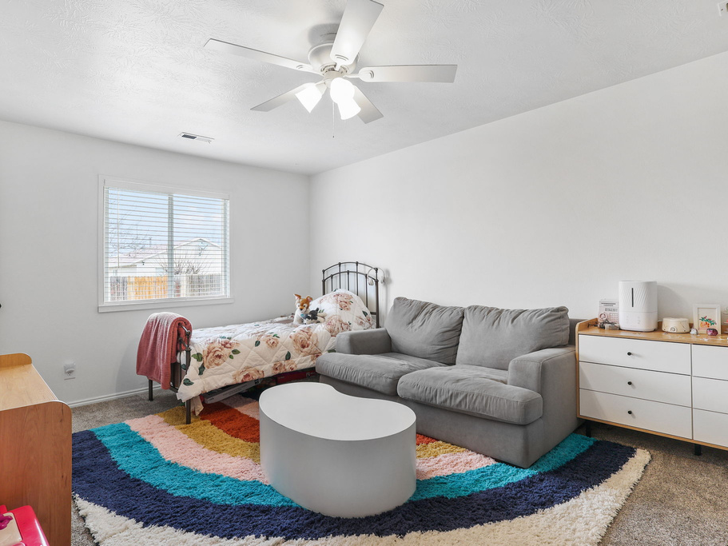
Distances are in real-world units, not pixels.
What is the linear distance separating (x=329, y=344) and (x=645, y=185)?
2.83 m

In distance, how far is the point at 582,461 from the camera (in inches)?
95.5

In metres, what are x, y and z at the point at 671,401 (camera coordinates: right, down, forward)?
(1.78, 0.75, 2.43)

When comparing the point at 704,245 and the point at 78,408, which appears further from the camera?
the point at 78,408

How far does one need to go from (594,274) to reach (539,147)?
109cm

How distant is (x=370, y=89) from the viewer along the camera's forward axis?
9.64ft

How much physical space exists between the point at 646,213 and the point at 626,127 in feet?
2.02

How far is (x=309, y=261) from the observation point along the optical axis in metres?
5.52

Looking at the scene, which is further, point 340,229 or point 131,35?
point 340,229

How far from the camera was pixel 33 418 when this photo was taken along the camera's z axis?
1253 mm

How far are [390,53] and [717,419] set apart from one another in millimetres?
2736

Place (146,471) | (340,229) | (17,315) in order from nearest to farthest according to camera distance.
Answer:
1. (146,471)
2. (17,315)
3. (340,229)

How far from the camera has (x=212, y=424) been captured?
3.13m

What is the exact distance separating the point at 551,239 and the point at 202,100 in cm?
285

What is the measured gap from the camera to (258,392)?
153 inches

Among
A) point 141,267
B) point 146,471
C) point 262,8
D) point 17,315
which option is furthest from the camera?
point 141,267

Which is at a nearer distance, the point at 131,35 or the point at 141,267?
the point at 131,35

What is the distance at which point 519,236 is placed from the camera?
3.49 m

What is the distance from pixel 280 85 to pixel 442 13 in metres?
1.21

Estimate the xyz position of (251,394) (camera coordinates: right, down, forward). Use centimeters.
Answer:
(-104, 112, 386)

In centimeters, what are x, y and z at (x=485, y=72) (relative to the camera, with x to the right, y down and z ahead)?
(78, -129, 270)

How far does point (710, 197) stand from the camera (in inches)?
103

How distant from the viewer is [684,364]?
2391 mm
